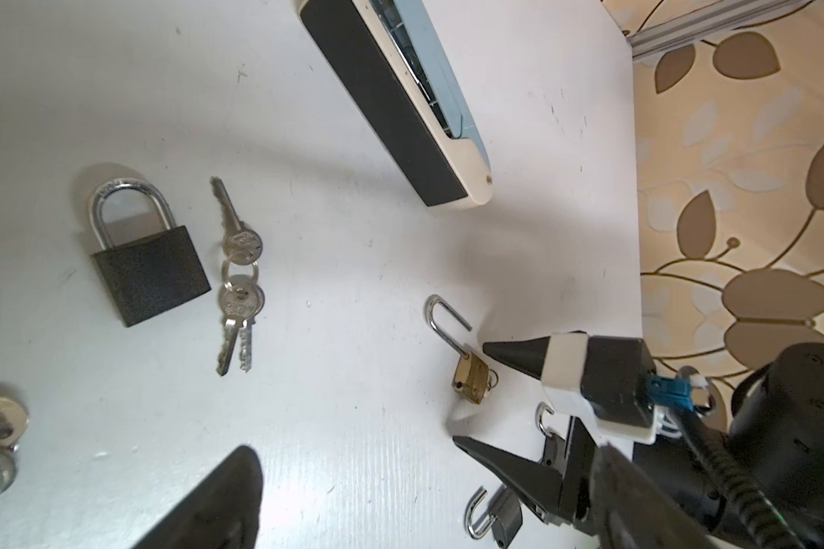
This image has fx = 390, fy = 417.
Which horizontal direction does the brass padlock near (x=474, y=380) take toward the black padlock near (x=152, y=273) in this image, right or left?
Left.

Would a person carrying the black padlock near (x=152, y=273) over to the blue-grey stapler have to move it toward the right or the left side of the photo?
Right.

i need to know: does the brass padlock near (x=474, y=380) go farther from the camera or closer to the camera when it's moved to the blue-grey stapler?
Closer.

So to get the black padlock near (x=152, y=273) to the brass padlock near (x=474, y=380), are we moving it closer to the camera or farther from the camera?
Farther.

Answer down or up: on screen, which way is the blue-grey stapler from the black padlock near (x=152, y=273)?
Up.

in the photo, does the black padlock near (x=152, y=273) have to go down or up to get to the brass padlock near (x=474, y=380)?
Down.

